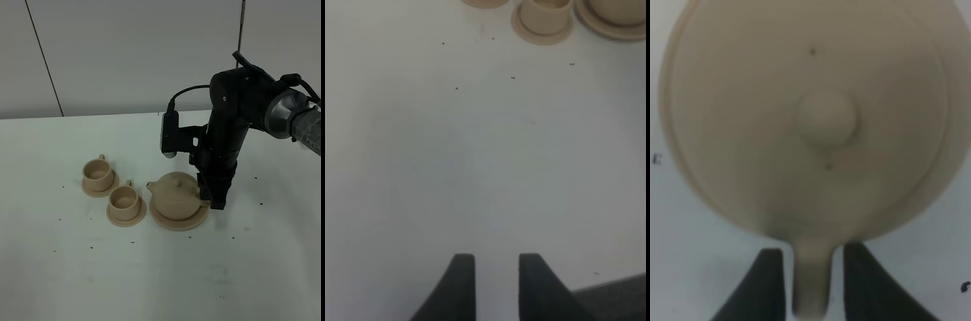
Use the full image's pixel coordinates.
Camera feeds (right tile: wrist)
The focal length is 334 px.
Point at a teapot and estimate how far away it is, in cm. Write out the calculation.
Position in the image: (822, 120)
Opposite edges: (674, 159), (963, 159)
Apparent size = 963 - 674 = 289 px
Actual size: about 11.5 cm
Depth = focal length * actual size / apparent size = 334 * 11.5 / 289 = 13.3 cm
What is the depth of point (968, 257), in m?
0.14
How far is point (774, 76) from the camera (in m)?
0.12
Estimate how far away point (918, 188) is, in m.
0.13
